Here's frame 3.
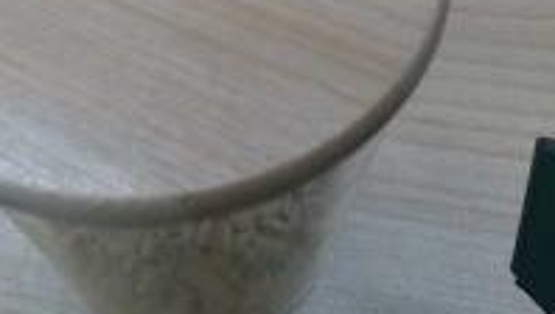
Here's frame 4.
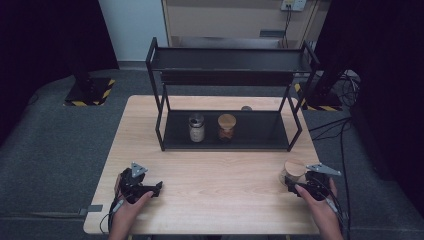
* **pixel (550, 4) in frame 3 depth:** 17.3 centimetres
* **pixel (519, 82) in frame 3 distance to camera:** 16.1 centimetres
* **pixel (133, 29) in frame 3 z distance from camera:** 5.9 centimetres
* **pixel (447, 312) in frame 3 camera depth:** 13.3 centimetres
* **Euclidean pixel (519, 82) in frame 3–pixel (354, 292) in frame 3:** 7.0 centimetres
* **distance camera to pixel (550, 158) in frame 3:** 8.8 centimetres
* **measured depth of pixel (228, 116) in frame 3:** 5.5 centimetres
